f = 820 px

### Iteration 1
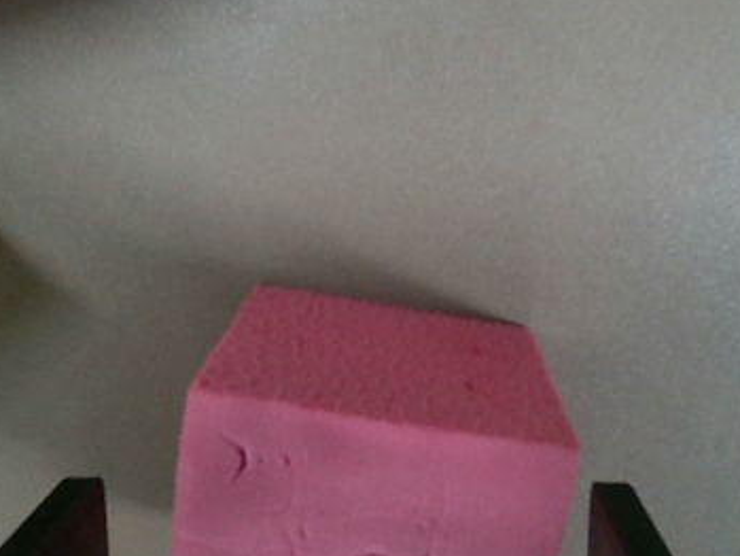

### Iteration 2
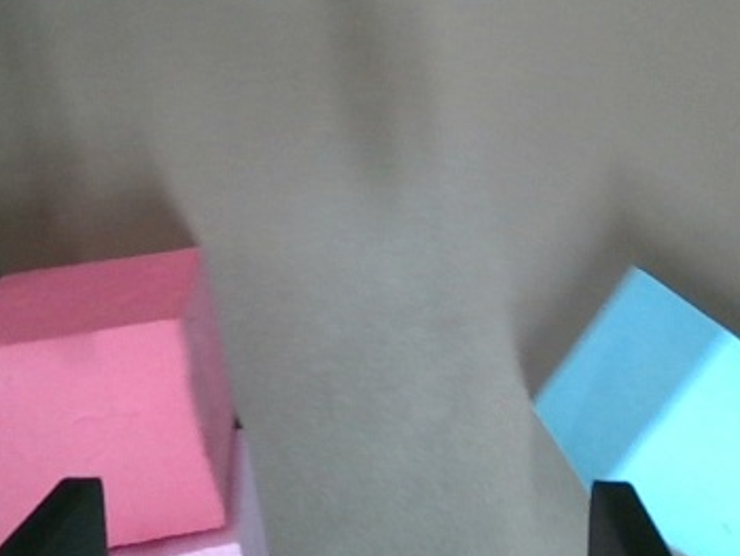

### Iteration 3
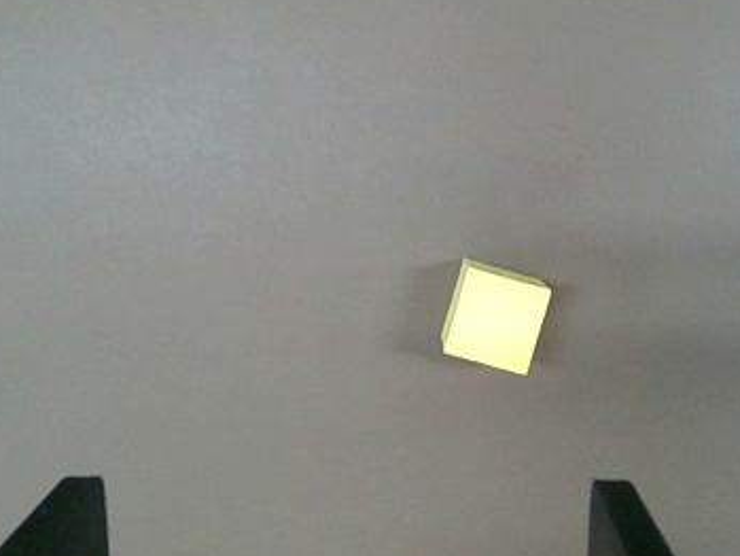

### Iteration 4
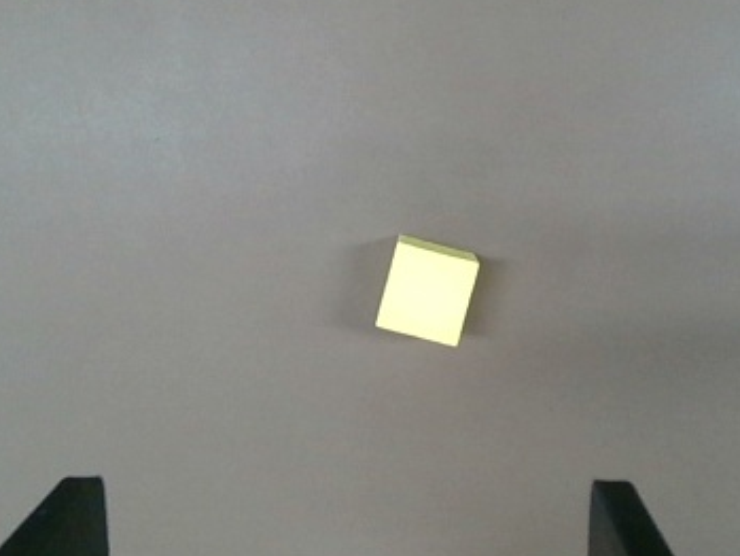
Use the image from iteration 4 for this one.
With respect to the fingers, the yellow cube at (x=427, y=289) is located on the right.
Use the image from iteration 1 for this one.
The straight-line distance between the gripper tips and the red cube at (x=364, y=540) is 4.5 centimeters.
